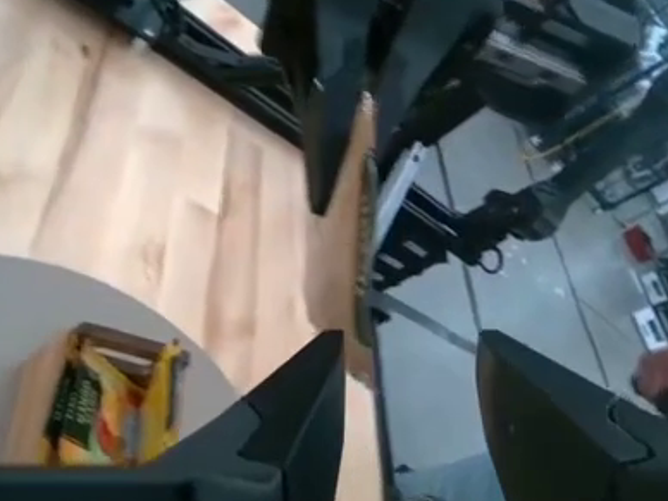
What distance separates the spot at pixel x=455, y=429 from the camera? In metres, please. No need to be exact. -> It's 2.19 m away.
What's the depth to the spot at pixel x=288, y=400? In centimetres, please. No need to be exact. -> About 7 cm.
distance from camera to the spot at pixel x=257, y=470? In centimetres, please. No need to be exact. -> The camera is 6 cm from the spot at pixel x=257, y=470.
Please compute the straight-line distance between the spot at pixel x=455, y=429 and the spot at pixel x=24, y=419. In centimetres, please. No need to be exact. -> Somewhere around 210 cm.
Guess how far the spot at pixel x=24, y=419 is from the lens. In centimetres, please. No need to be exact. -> About 29 cm from the camera.
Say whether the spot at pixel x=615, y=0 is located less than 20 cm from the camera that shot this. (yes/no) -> no
